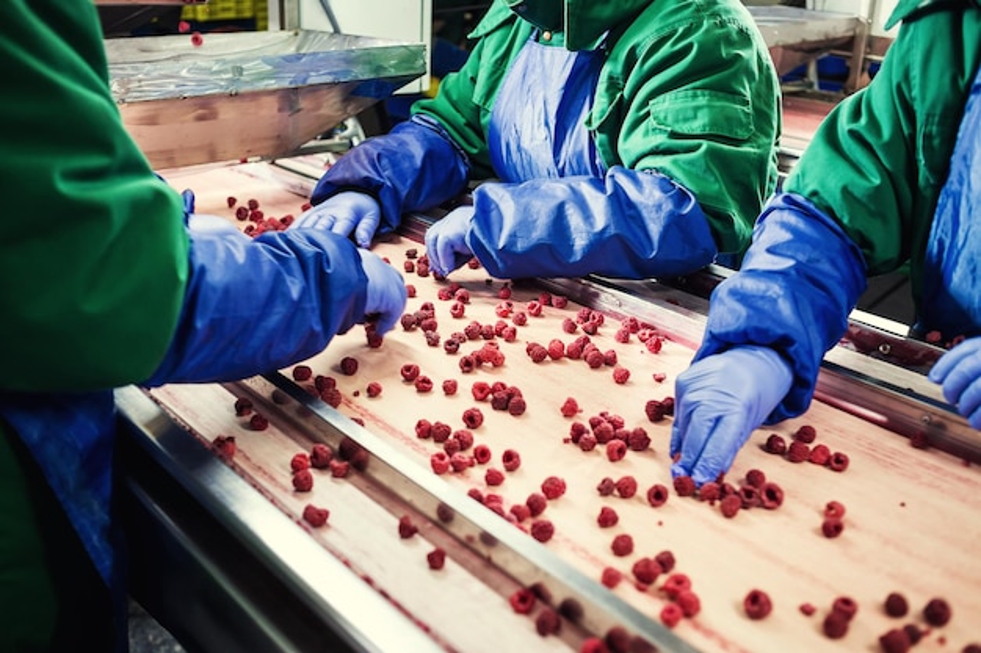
Work out how far the blue sleeve at pixel x=590, y=226 is from the camera's viewpoint. About 6 feet.
Find the depth of the blue protective apron at pixel x=546, y=115. About 7 feet.
How far off is pixel x=637, y=334 from whoever took this picture? About 6 feet.
How long would a straight line from the blue sleeve at pixel x=590, y=226 to the blue protective apron at pixel x=546, y=115 be? About 1 foot.
Kindly provide the distance between pixel x=68, y=375 and pixel x=514, y=348. About 2 feet.
Give the depth of pixel x=514, y=348 relative to the camera. About 6 feet.
What distance is pixel x=68, y=375 from the camera at? About 4 feet.
